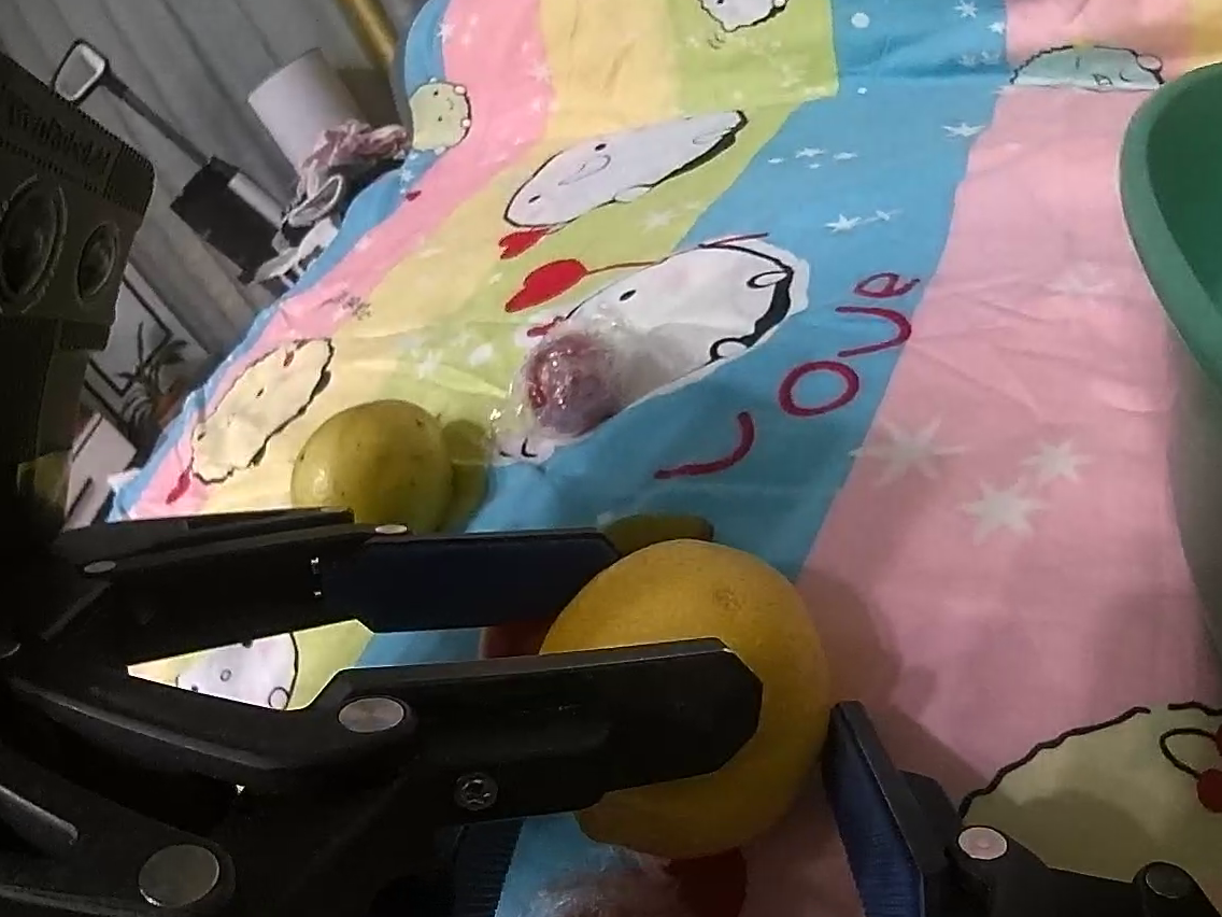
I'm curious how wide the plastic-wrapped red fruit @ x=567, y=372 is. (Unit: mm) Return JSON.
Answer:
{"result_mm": 29}
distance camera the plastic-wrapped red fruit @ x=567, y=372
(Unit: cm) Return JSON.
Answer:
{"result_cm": 19.5}
